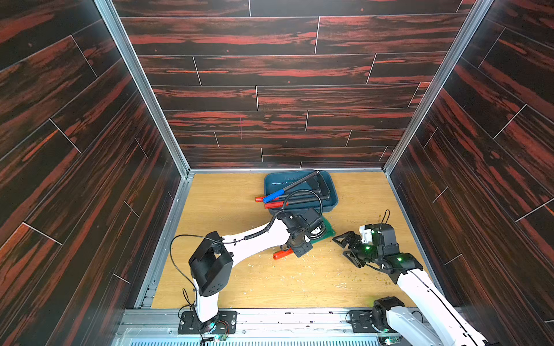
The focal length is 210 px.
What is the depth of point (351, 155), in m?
1.19
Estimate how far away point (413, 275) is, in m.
0.53
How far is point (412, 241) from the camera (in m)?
0.95
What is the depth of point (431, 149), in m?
0.91
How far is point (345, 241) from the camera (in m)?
0.73
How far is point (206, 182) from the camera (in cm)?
120.2
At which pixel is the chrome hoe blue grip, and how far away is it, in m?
(275, 195), 0.978 m
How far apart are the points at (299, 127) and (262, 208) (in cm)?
43.0
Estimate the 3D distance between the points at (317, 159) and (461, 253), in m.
0.76
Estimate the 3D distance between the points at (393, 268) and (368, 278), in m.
0.32
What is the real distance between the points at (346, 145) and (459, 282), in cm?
74.3
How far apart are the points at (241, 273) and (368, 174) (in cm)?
87.9
